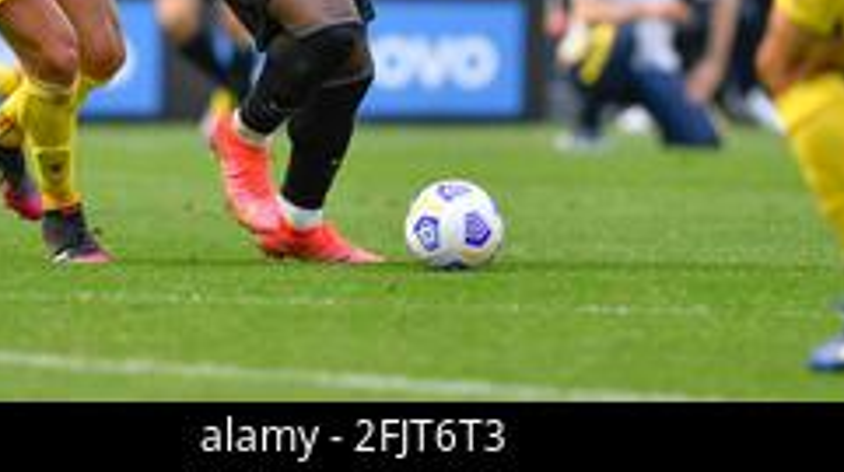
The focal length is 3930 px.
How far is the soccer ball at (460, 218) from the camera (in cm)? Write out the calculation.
Opposite edges: (403, 224), (504, 224)
Actual span ≈ 33.6 cm
Span in the image = 504 − 403 = 101 px
Distance from the camera = focal length × actual span / span in the image = 3930 × 33.6 / 101 = 1307.4 cm
